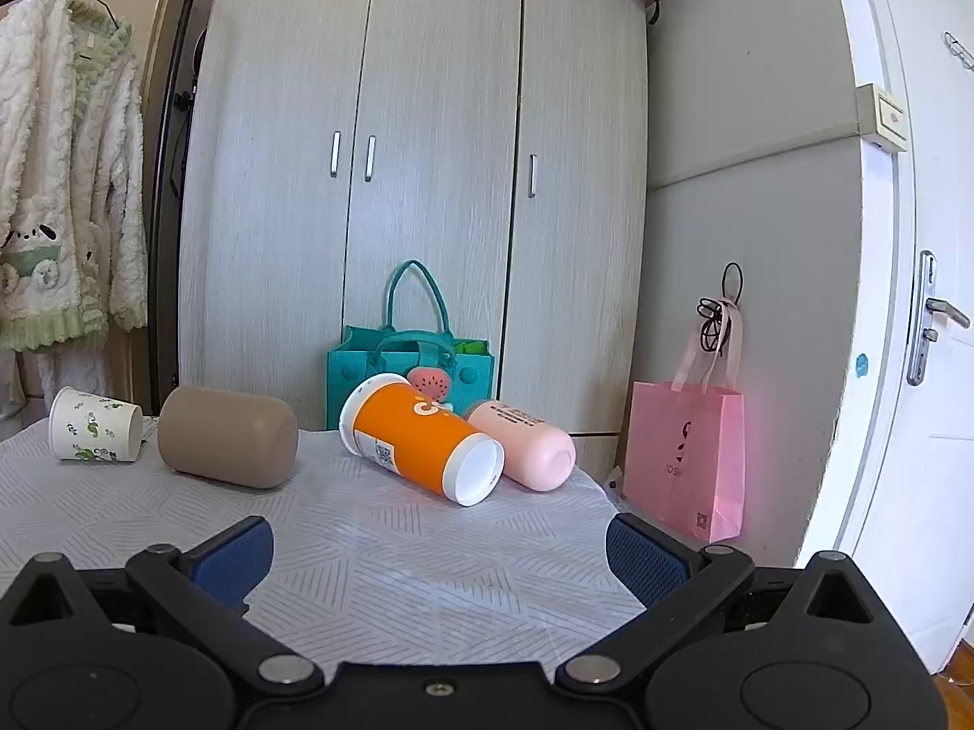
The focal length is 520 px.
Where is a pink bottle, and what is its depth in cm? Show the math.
Position in the image: (541, 456)
Edge pixels: (505, 473), (532, 416)
Apparent size = sqrt((532 - 505)^2 + (473 - 416)^2) = 63 px
Real size: about 5.6 cm
Depth = focal length * real size / apparent size = 520 * 5.6 / 63 = 46.2 cm
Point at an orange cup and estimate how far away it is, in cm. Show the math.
Position in the image: (387, 424)
Edge pixels: (347, 400), (500, 474)
Apparent size = sqrt((500 - 347)^2 + (474 - 400)^2) = 170 px
Real size: about 15.2 cm
Depth = focal length * real size / apparent size = 520 * 15.2 / 170 = 46.5 cm
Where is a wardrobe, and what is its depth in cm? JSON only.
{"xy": [437, 101], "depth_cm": 97.1}
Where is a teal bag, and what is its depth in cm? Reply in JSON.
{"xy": [367, 352], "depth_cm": 87.1}
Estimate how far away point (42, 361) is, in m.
0.848
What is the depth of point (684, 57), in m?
0.922
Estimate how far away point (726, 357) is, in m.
0.843
